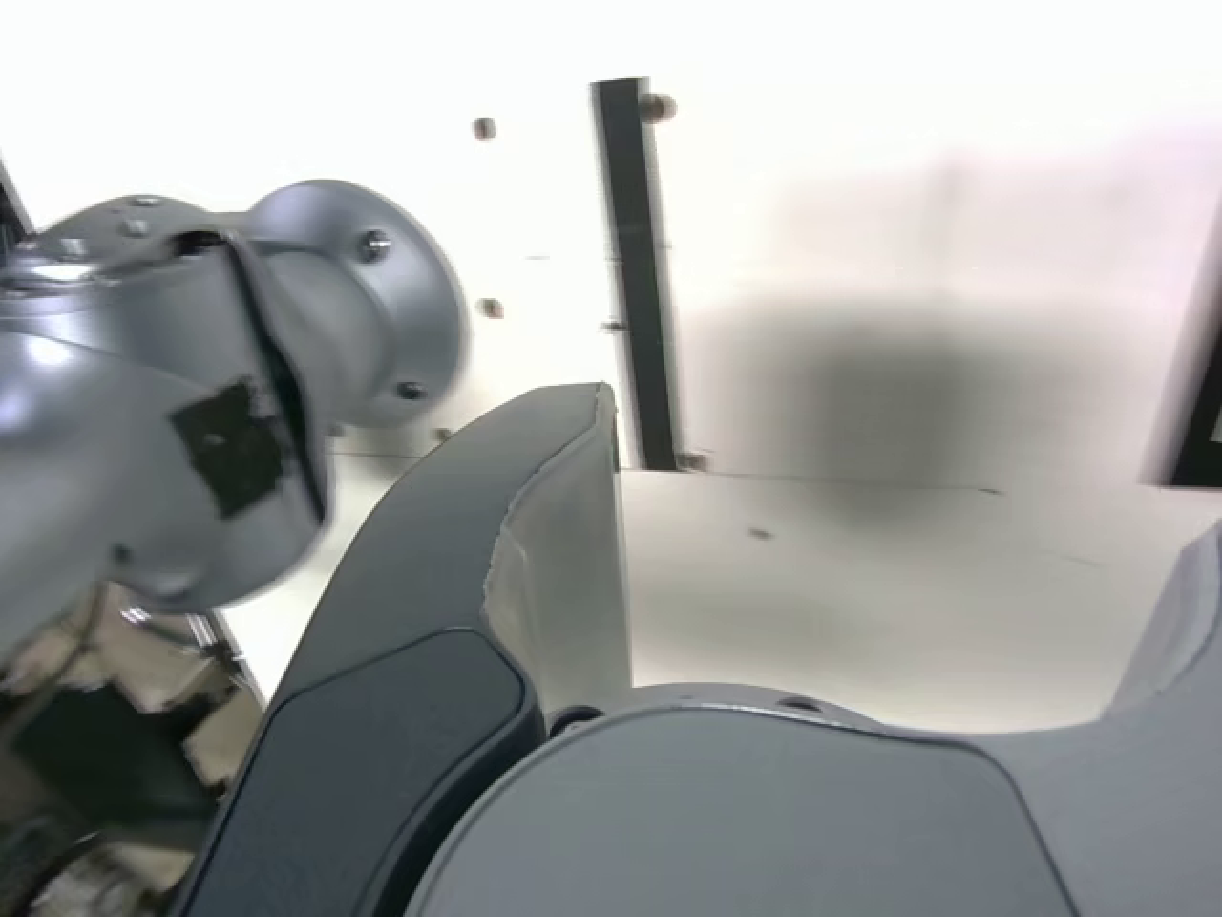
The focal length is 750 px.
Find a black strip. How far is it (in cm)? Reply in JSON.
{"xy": [625, 142], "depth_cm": 25.2}
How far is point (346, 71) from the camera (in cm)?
26.6
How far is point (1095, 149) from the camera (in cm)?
21.6
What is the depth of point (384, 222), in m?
0.28
